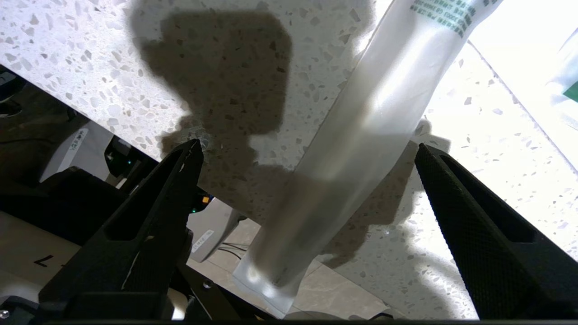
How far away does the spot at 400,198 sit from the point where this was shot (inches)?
approximately 6.0 in
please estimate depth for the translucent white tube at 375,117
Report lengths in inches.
approximately 4.6 in
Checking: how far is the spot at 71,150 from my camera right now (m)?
approximately 0.823 m
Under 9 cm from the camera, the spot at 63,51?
no
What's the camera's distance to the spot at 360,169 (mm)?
approximately 128 mm
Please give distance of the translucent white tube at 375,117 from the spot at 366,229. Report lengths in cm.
approximately 7.2 cm
